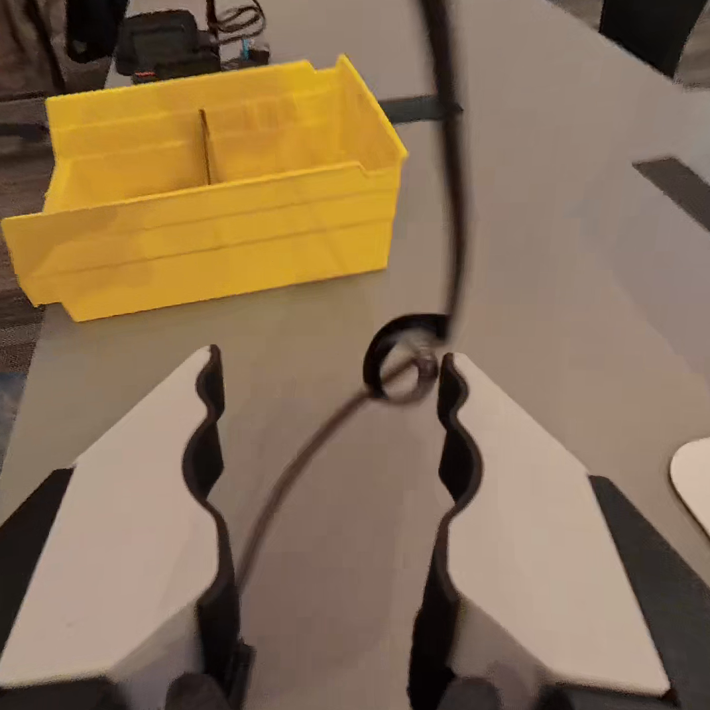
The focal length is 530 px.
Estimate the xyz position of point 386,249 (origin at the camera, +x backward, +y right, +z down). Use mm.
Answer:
(-456, 24, -84)

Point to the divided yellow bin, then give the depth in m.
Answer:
[211,210], 0.388 m

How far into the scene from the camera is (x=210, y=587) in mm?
68

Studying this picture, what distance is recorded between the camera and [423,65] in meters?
0.828

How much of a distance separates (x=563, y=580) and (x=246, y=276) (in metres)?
0.397

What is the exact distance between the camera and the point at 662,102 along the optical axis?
688mm

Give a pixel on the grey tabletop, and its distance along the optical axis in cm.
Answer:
[556,306], 43.2 cm

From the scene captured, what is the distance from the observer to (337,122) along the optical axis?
56.8cm

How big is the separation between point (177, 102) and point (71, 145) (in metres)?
0.110

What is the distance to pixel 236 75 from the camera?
522 millimetres

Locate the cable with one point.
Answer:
(432, 10)

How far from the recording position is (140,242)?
393 mm

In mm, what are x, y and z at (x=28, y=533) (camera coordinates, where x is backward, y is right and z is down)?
(-74, -48, 26)

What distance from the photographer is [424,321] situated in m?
0.214

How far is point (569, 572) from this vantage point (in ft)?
0.239
